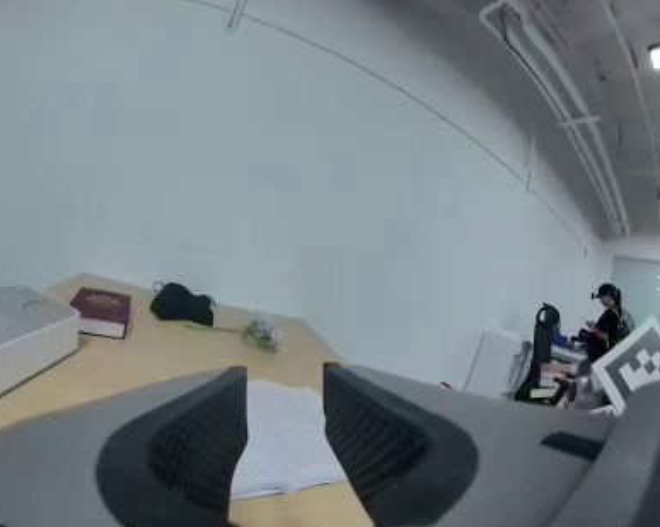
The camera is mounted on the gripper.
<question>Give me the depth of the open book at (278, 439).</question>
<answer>37.0 centimetres</answer>
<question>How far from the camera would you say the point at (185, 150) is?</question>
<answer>87.8 centimetres</answer>
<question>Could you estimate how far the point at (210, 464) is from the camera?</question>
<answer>7.8 centimetres</answer>
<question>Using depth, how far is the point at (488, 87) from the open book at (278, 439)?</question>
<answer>262.4 centimetres</answer>
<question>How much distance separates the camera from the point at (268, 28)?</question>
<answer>94.6 centimetres</answer>
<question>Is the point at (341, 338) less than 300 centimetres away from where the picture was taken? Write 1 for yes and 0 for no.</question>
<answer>1</answer>
